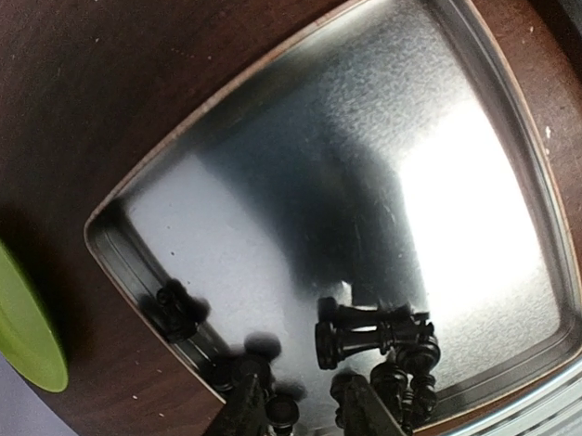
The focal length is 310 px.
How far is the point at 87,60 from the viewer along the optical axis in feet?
0.352

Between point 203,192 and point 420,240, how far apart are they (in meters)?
0.082

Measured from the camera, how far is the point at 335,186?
4.14 inches

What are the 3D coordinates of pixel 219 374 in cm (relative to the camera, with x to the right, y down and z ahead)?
(-3.4, 7.3, 13.2)

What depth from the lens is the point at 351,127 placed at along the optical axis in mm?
98

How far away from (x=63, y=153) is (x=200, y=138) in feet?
0.262

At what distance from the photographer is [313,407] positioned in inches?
5.55

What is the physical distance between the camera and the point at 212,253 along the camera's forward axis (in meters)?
0.123

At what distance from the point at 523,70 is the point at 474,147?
0.036 metres

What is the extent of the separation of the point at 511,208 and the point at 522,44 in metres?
0.060

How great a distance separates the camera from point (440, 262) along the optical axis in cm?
10.6

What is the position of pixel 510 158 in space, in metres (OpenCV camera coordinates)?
(0.076, -0.021, 0.089)

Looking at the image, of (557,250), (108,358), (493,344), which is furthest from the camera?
(108,358)

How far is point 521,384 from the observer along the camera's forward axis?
0.331 feet

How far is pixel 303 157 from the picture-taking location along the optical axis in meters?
0.104

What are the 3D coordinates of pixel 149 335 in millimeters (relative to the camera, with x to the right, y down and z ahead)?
(-76, 63, 149)

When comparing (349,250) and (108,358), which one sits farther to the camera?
(108,358)

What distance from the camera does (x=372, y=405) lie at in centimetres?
6.9

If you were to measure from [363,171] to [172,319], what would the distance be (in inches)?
3.96

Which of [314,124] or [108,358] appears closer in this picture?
[314,124]

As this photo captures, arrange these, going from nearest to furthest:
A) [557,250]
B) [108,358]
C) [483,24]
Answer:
[483,24]
[557,250]
[108,358]

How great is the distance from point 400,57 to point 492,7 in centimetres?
4.2

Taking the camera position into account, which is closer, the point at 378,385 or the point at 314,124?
the point at 314,124
